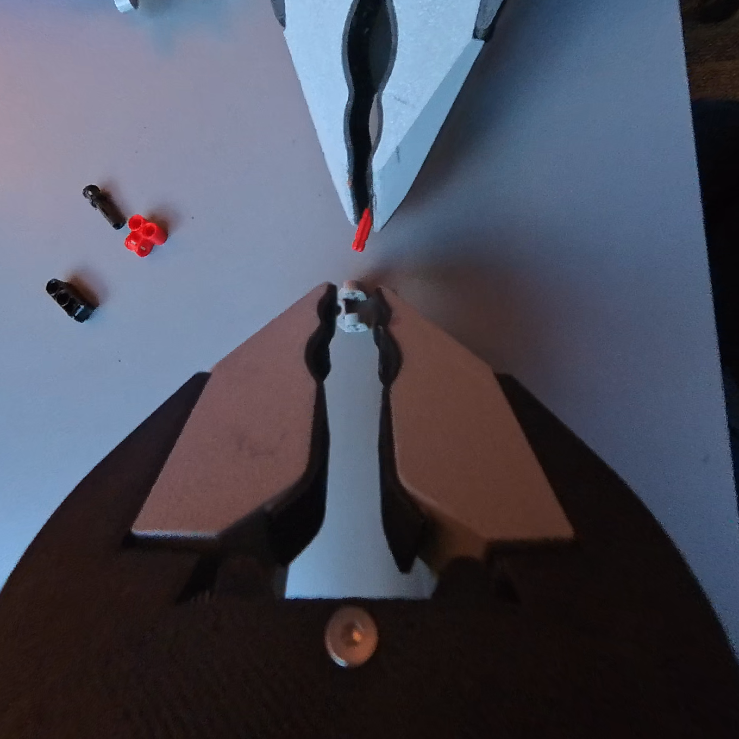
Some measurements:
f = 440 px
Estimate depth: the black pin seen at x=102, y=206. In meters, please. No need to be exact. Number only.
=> 0.19
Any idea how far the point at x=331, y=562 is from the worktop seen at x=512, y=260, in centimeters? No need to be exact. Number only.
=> 13
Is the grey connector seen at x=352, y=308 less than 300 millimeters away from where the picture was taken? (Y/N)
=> Y
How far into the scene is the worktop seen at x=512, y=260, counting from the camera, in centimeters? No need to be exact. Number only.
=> 16
